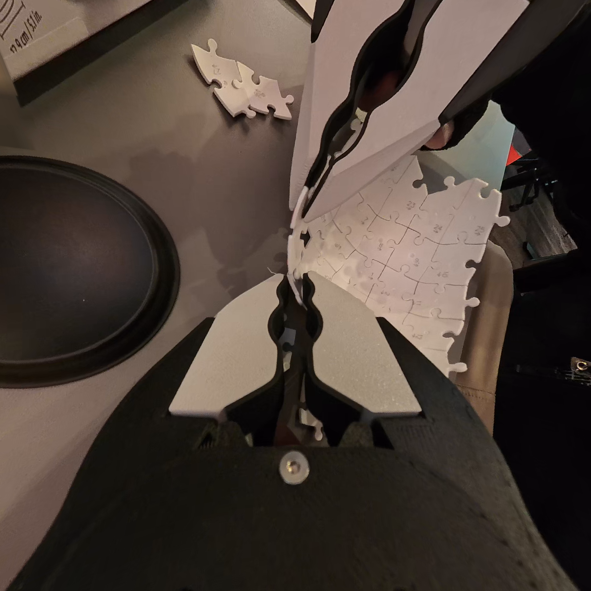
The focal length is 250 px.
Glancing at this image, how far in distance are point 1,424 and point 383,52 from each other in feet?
0.689

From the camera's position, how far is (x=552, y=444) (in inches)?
8.03

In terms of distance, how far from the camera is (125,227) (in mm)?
104

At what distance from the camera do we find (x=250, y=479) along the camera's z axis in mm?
47

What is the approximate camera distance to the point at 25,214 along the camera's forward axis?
0.292ft

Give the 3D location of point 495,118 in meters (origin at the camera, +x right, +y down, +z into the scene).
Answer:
(0.277, -0.245, 0.343)

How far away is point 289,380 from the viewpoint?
0.146 meters

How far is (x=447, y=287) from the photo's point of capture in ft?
0.507

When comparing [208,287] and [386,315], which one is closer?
[208,287]

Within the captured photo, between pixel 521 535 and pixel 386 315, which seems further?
pixel 386 315

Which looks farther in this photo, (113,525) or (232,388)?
(232,388)

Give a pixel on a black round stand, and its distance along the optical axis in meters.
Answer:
(73,268), 0.094 meters

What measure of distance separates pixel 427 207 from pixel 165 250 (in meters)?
0.159

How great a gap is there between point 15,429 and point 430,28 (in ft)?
0.684

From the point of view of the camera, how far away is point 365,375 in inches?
2.83

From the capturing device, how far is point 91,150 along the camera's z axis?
0.365 ft

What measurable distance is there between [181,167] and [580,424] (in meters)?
0.337

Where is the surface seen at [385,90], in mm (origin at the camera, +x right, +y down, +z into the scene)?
(47, -108, 131)
